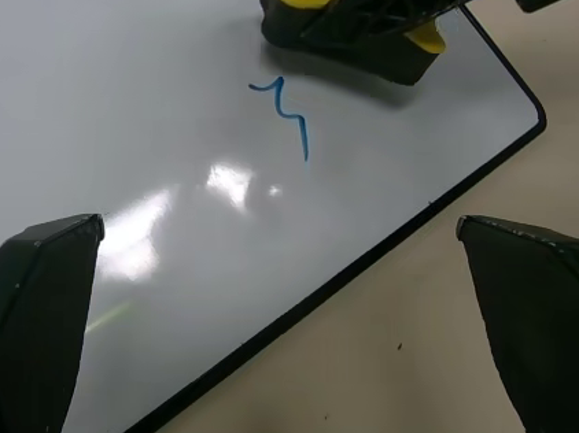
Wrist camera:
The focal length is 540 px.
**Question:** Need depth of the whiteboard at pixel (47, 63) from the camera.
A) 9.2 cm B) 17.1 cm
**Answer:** B

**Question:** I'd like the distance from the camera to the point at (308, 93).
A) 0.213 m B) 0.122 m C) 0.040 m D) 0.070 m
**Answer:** A

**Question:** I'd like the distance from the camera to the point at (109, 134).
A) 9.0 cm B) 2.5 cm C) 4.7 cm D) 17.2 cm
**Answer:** D

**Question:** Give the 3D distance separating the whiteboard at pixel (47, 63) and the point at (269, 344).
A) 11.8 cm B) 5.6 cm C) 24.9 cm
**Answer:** A

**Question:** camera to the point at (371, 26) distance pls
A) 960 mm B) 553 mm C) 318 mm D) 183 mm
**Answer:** D

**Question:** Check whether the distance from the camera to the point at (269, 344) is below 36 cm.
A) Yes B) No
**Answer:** A

